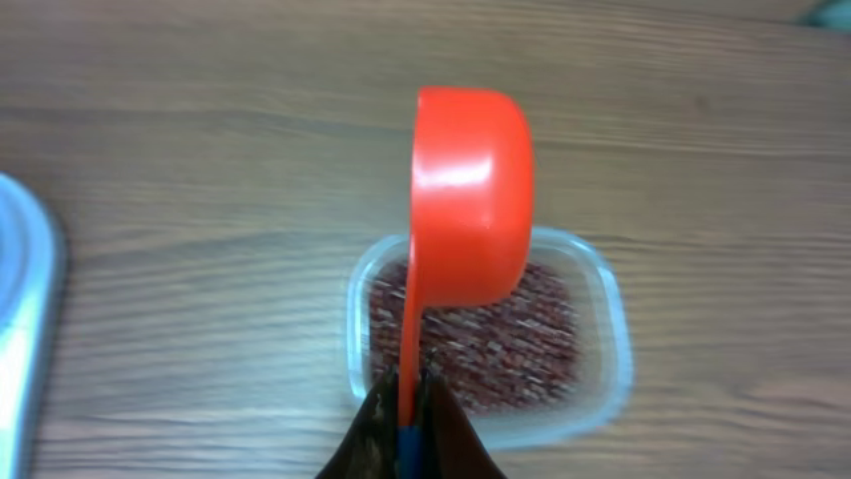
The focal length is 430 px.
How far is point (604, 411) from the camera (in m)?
0.233
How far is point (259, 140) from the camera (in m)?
0.332
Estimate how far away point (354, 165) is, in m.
0.338
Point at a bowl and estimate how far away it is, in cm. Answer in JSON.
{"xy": [536, 426], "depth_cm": 23.3}
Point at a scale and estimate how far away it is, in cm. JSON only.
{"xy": [31, 245], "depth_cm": 25.6}
